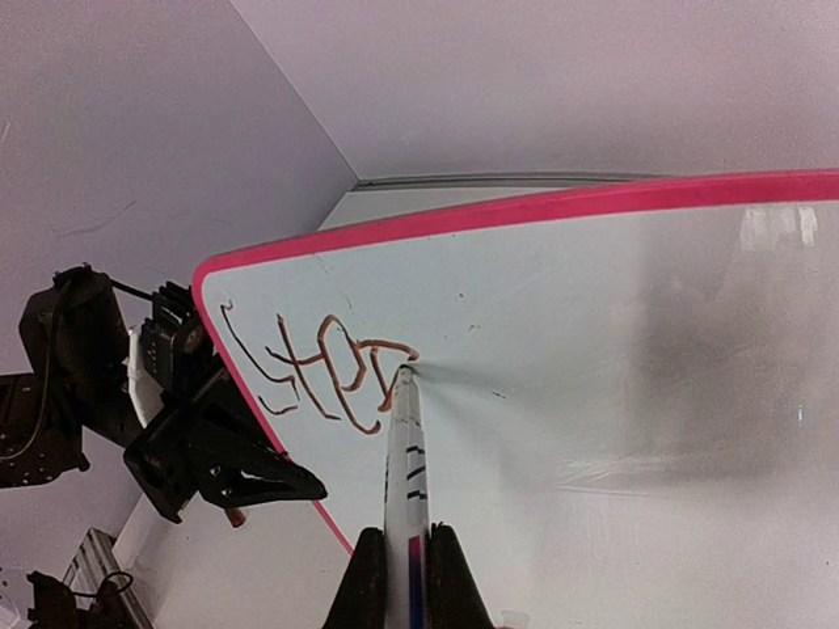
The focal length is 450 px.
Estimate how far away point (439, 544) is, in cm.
8.0
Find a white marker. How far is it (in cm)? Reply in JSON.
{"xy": [404, 473], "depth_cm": 10.4}
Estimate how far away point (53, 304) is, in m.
0.223
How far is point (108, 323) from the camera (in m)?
0.246
